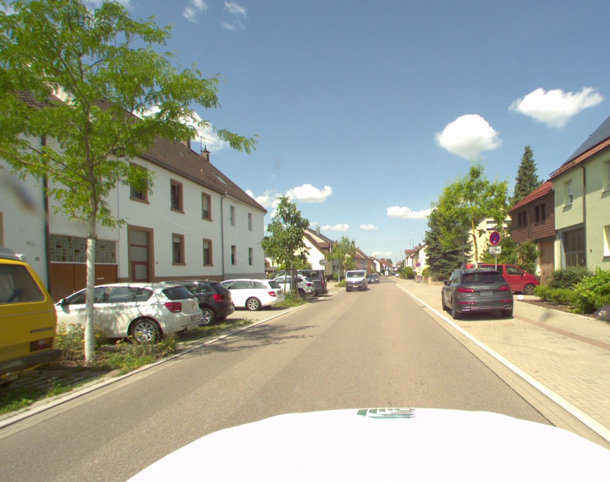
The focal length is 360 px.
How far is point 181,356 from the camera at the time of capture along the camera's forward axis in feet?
25.5

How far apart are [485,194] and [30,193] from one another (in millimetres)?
16894

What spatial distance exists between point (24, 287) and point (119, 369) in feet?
6.06

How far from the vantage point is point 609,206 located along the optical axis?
1368 centimetres

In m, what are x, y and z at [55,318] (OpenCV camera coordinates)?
(-3.52, 1.15, 6.07)

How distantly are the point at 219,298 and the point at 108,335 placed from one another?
12.9 feet

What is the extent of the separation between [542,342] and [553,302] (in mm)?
9391

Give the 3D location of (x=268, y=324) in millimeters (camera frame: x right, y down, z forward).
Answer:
(-1064, 2719, 12100)

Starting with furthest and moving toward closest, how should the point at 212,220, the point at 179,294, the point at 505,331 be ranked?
1. the point at 212,220
2. the point at 179,294
3. the point at 505,331

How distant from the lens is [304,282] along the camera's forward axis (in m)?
23.6

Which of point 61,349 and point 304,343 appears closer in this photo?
point 61,349

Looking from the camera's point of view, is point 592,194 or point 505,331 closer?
point 505,331

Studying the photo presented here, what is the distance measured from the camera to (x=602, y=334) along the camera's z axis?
663 cm

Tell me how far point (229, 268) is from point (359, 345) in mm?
22681

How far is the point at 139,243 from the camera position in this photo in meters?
20.8

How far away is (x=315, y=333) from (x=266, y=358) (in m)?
2.73

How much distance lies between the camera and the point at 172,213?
22622mm

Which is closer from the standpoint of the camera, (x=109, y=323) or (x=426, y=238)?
(x=109, y=323)

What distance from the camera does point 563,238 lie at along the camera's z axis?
59.3 feet

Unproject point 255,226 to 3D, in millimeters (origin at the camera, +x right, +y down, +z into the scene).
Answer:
(-4060, -1248, 34727)

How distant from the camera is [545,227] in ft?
66.3

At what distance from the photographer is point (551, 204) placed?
19530 millimetres

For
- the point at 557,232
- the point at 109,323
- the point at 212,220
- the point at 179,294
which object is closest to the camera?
the point at 109,323
